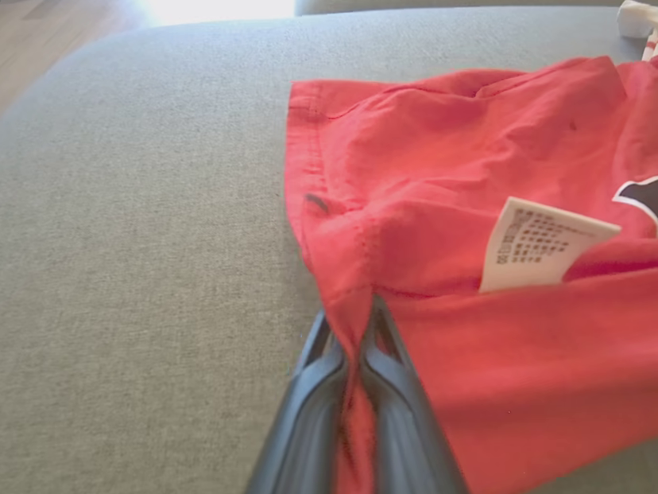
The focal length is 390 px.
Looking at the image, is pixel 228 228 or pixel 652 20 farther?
pixel 652 20

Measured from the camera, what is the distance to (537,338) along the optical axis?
116 mm

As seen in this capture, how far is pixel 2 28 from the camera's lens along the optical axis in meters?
1.338

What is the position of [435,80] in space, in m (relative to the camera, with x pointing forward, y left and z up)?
(0.205, -0.057, 0.090)

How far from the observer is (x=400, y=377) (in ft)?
0.243

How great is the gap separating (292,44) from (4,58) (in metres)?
1.381

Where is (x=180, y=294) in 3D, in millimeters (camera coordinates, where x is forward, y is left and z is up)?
(163, 61, -20)

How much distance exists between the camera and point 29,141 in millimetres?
253

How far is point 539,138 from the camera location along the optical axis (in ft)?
0.578

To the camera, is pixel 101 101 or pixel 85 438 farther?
pixel 101 101

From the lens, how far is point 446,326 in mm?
120

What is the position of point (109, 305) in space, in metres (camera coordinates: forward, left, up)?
(0.164, 0.091, -0.024)

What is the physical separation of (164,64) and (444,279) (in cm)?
28.4

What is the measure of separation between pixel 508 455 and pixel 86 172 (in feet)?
0.787

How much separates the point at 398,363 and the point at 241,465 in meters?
0.081

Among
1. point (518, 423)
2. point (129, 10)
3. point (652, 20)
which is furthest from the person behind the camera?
point (129, 10)

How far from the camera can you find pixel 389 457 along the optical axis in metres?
0.062

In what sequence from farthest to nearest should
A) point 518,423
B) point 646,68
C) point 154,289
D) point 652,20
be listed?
1. point 652,20
2. point 646,68
3. point 154,289
4. point 518,423

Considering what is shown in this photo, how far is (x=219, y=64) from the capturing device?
0.289m

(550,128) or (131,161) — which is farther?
(131,161)

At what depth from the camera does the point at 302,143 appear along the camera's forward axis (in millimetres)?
196

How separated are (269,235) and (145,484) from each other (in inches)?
3.99

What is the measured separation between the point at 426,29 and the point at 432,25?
1.2 cm
